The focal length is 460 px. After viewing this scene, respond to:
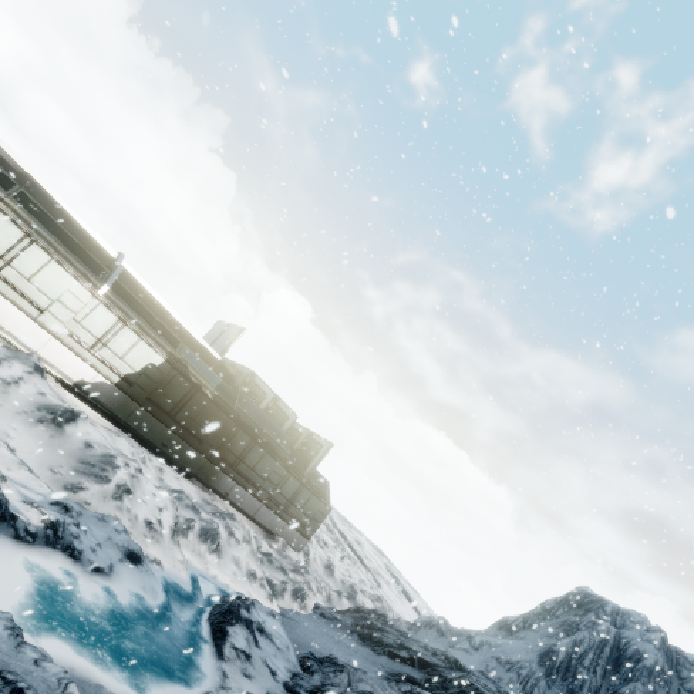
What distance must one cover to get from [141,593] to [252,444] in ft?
34.7

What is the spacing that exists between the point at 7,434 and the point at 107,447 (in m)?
2.71

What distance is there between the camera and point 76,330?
13713 mm

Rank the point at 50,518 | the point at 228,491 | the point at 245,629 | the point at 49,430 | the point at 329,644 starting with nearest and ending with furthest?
1. the point at 50,518
2. the point at 245,629
3. the point at 49,430
4. the point at 329,644
5. the point at 228,491

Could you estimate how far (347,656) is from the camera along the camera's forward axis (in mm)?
13522

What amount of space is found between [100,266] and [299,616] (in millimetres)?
13818

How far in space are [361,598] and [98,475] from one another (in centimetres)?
1921

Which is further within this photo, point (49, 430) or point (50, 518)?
point (49, 430)

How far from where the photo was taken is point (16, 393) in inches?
387

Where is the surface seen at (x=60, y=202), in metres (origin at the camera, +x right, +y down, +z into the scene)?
(-10.33, -5.17, 15.42)

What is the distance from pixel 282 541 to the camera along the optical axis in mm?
20141

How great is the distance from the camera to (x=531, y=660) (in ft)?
89.9

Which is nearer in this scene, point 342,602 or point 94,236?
point 94,236

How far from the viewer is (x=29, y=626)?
16.9 feet

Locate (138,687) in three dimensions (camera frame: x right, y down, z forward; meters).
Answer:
(-2.76, 4.48, 5.72)

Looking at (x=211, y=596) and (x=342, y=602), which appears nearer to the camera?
(x=211, y=596)

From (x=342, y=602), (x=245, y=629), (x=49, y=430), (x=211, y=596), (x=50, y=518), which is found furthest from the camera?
(x=342, y=602)

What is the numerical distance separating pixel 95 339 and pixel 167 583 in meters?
8.29

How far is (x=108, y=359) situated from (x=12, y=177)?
6.58 meters

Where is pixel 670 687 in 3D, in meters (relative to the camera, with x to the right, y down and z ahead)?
(17.55, 18.74, 26.78)

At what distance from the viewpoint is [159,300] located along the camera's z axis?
1818 centimetres

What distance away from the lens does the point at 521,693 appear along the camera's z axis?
84.2 ft

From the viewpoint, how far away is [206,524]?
12898mm
